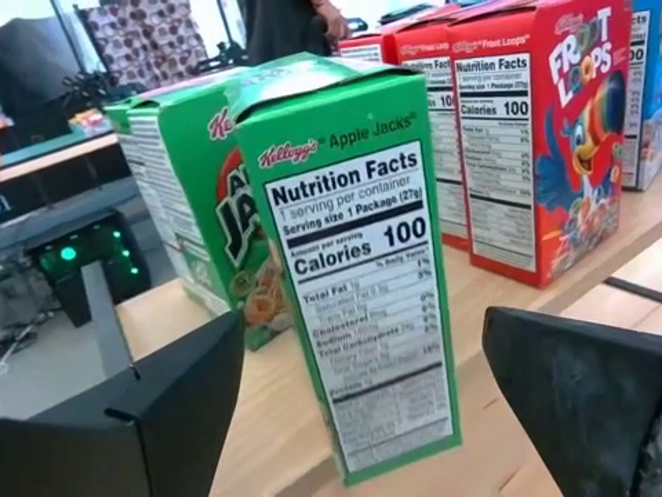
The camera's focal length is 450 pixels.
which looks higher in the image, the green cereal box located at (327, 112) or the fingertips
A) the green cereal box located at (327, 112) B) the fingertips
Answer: A
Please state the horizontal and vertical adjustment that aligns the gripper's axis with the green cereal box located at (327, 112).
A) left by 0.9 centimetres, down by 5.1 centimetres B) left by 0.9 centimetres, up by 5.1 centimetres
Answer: B
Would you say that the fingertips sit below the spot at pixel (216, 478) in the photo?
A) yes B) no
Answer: B
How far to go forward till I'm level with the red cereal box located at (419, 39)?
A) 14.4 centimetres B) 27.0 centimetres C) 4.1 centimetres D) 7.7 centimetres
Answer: A
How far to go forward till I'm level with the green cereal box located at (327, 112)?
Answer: 0.5 centimetres
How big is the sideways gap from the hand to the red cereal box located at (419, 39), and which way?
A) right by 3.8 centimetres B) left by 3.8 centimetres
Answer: A
